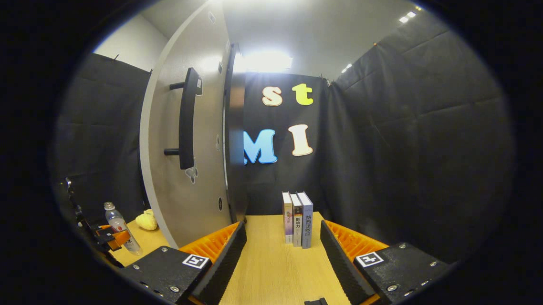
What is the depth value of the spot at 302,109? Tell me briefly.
Close to 102.3 cm.
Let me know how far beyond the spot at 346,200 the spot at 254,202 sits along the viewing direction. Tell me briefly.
The spot at 254,202 sits 17.0 cm further back.
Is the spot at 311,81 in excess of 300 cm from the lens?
no
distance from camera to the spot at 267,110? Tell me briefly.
101.7 cm from the camera.
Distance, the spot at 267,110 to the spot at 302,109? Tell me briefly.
roughly 24.5 cm
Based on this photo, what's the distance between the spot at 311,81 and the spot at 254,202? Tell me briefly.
Just about 111.1 cm.
